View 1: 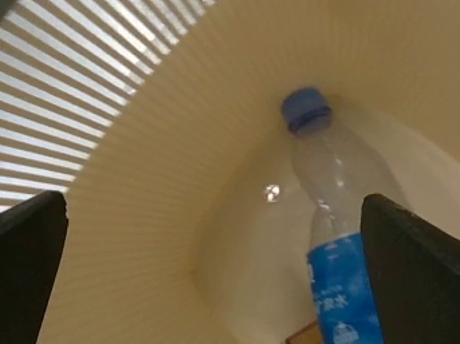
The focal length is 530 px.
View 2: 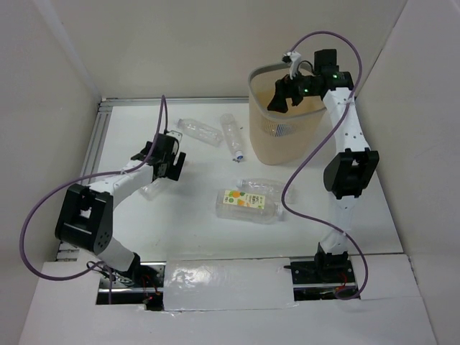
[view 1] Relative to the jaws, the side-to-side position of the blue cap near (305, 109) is 54 mm to the right.
